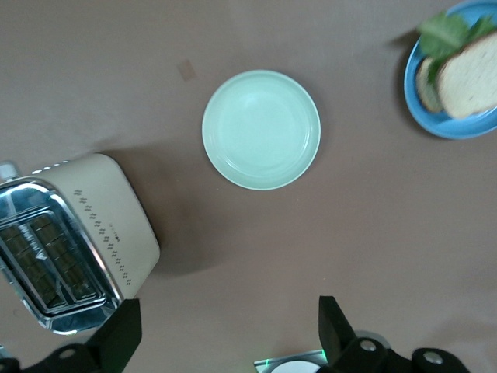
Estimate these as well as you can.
From the camera's viewpoint, the farther of the toaster at x=80, y=246 and the blue plate at x=261, y=128 is the blue plate.
The actual distance between the slice at x=467, y=81 and the toaster at x=80, y=246 is close to 607 mm.
To fit around the blue plate at x=261, y=128, the fingers should spread 200 mm.
